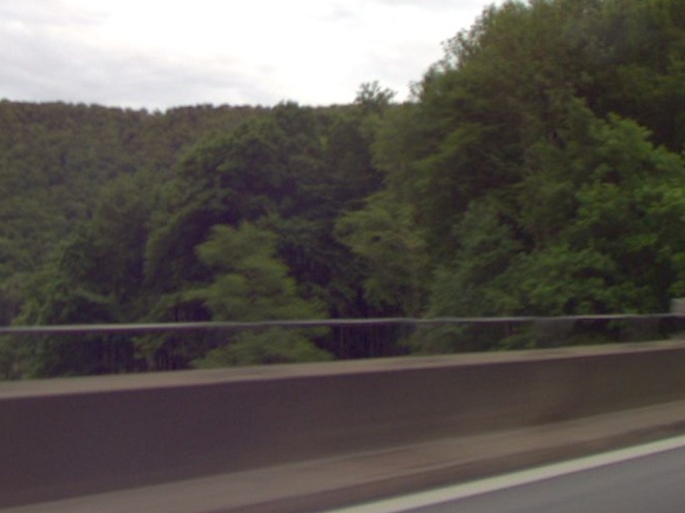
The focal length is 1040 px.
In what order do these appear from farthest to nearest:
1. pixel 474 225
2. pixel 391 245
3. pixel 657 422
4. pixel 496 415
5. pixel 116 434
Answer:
pixel 391 245 → pixel 474 225 → pixel 657 422 → pixel 496 415 → pixel 116 434

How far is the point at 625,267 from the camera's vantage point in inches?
2645

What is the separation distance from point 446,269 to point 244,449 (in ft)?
176

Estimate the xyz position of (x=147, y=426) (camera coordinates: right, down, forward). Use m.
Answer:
(-1.38, 1.16, 7.20)

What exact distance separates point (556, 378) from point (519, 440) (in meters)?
1.67

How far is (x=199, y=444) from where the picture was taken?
24.8ft

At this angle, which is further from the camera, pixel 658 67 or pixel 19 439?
pixel 658 67

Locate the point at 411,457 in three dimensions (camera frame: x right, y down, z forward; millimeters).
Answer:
(552, 1647, 9084)

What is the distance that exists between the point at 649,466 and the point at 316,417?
10.9ft

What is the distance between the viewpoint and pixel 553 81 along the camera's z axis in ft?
212

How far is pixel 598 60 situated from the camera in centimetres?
6748

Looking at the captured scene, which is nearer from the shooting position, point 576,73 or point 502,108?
point 576,73

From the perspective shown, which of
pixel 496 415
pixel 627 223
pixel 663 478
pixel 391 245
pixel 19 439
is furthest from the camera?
pixel 391 245

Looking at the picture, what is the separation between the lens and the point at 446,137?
68668mm

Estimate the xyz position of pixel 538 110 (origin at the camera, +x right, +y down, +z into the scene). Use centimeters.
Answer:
(1181, -873, 6913)

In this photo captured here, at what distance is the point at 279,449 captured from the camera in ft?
27.2

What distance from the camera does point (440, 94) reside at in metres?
71.5

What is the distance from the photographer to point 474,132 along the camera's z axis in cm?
6824

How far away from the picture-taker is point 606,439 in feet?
36.8

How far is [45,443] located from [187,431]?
4.16ft

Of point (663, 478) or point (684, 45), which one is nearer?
point (663, 478)

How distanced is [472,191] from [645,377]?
63375 millimetres

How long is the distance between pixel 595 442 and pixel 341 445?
10.6 ft
